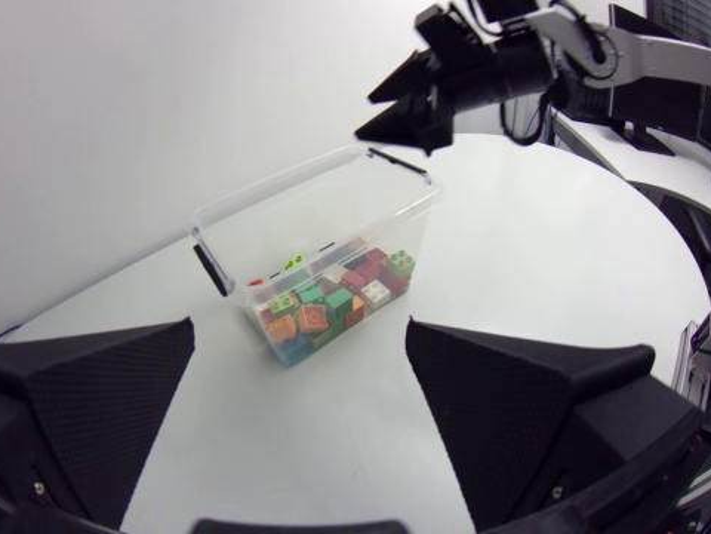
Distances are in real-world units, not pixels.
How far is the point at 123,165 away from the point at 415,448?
25.39 inches

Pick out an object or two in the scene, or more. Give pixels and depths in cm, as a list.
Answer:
- container (313, 195): 49.0 cm

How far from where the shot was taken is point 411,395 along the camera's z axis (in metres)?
0.391

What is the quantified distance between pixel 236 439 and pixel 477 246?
493 millimetres

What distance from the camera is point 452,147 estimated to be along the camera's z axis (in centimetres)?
89.7

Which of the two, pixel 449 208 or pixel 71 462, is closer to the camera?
pixel 71 462

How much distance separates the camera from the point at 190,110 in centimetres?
52.3

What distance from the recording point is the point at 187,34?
436mm

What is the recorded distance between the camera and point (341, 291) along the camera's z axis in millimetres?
392

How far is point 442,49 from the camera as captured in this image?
245 mm

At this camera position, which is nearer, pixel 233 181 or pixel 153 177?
pixel 153 177

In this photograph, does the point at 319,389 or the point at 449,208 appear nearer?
the point at 319,389

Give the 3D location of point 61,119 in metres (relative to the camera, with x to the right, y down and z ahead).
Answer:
(-0.482, -0.244, 0.358)

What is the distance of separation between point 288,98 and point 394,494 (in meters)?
0.727

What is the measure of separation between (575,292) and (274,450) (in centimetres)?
51.4

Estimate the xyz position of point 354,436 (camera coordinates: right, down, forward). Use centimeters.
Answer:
(0.6, 19.5, 35.4)

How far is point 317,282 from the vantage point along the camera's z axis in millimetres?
350

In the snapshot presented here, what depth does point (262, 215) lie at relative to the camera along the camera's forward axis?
0.448 metres
